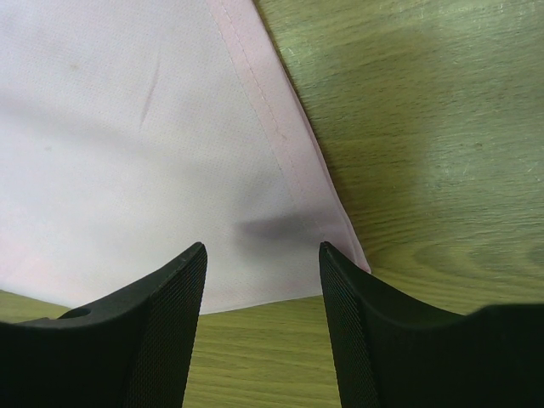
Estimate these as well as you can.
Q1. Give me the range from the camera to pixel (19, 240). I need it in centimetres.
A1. Approx. 22.6 centimetres.

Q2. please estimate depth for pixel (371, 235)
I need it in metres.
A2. Approx. 0.147 metres.

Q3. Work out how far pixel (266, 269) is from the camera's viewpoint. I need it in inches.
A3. Approx. 6.7 inches.

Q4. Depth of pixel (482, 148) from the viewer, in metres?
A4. Approx. 0.121 metres.

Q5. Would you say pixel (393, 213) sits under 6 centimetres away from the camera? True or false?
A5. False.

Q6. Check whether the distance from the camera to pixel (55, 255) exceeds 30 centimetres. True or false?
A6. False.

